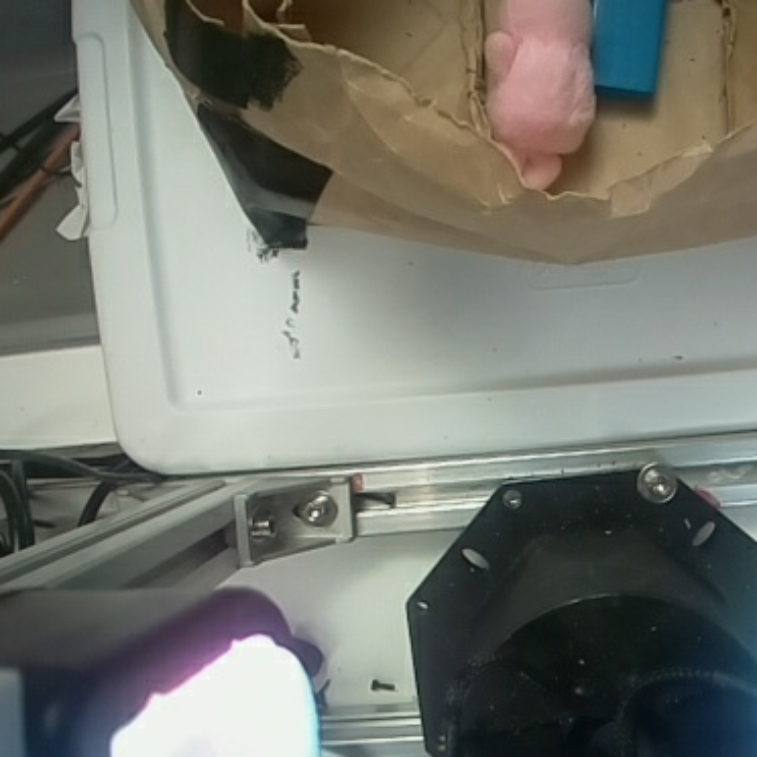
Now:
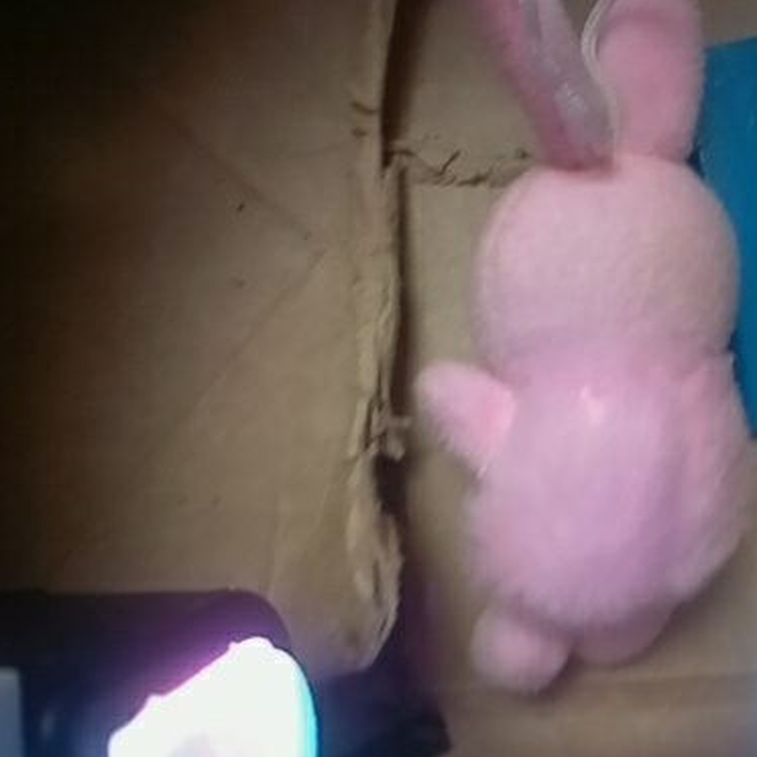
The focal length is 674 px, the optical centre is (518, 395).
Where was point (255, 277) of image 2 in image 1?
[419, 31]
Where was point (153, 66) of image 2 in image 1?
out of view
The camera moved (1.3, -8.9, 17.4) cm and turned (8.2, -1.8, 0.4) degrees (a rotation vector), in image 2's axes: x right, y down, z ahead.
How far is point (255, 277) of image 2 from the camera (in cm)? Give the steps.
In image 1: (419, 31)
Lens distortion: too large to triangulate
Estimated depth ≈ 11.5 cm
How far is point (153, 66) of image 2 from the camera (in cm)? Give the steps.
In image 1: out of view, so can't triangulate
Estimated depth ≈ 12.0 cm
